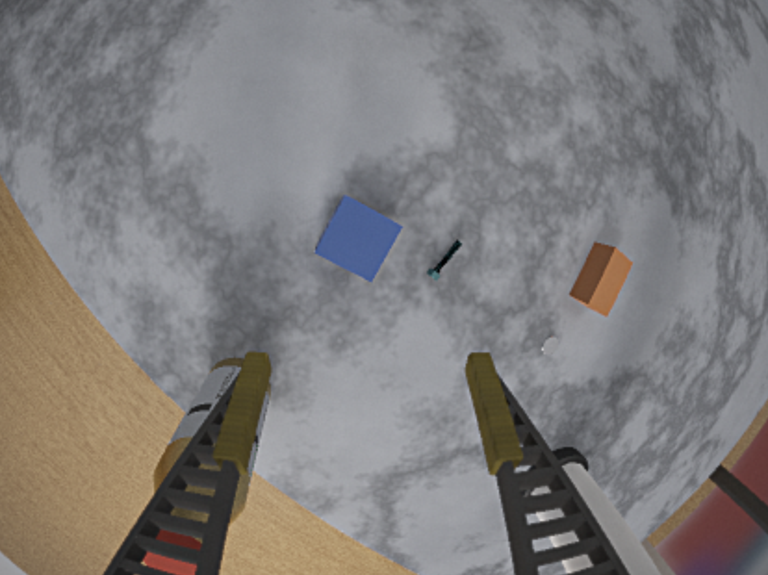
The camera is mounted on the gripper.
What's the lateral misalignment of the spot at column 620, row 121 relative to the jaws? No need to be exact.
Around 0.23 m right.
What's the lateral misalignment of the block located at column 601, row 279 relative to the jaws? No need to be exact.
Around 0.19 m right.
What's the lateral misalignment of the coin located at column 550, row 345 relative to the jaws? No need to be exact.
Around 0.16 m right.
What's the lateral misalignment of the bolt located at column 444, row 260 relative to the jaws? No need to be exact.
Around 0.06 m right.
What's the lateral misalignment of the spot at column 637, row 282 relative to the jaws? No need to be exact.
Around 0.27 m right.
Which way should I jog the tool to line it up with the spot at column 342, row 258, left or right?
That's left.
